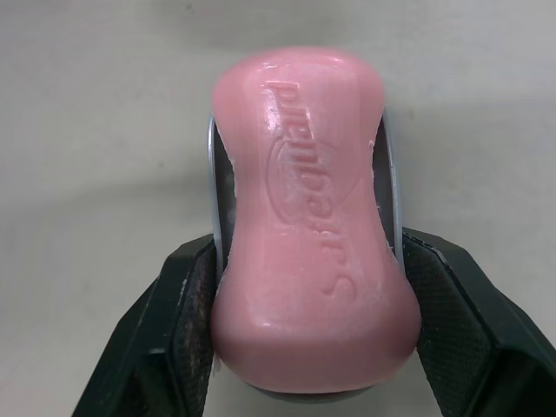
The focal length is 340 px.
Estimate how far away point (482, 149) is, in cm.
13.0
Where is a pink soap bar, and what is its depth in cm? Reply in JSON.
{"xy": [315, 313], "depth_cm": 7.0}
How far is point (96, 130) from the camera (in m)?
0.13
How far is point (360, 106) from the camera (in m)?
0.09
